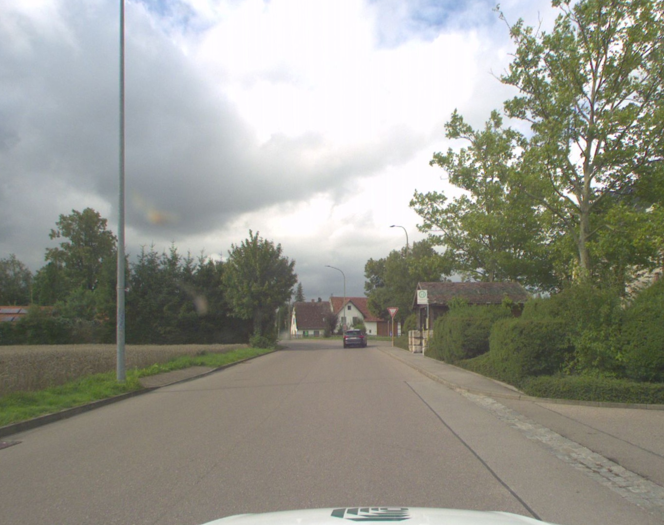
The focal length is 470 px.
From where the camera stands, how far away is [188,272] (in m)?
43.2

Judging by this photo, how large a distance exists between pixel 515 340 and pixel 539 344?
1.95 ft

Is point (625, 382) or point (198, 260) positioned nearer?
point (625, 382)

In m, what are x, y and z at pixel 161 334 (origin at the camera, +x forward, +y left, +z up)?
(40.93, 14.48, -6.16)

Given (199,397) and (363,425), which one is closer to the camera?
(363,425)

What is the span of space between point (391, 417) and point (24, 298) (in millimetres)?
81425

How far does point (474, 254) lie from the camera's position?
3068 centimetres

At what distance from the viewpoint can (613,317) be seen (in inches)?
343

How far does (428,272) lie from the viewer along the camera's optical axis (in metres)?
32.7

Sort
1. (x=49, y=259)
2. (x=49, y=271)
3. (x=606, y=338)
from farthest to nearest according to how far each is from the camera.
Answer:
(x=49, y=259), (x=49, y=271), (x=606, y=338)

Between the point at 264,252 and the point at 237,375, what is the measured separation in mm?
21490

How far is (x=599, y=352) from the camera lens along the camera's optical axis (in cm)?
861

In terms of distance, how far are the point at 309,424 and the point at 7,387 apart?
6134 millimetres

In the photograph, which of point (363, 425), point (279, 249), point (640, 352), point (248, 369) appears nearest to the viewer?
point (363, 425)

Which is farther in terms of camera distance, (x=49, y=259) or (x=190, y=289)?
(x=49, y=259)

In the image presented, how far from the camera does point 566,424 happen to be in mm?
6788

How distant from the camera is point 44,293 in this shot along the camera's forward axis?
227 feet

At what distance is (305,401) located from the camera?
10053mm

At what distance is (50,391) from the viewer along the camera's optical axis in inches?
426

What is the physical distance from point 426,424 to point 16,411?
24.4 feet

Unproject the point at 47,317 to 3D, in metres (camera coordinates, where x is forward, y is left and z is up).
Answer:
(40.31, 23.32, -4.61)

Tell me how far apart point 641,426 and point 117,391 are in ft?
36.5

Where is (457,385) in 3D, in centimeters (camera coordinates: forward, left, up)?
(1135, -314, -303)
